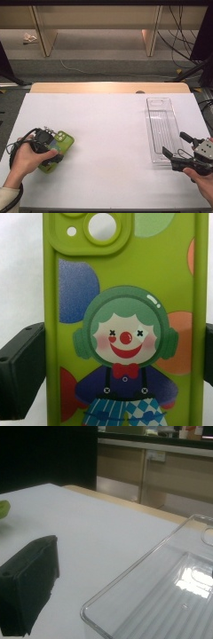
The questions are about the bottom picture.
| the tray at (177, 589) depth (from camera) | 10.3 in. |
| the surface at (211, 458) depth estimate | 54.5 in. |
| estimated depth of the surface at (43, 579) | 3.1 in. |
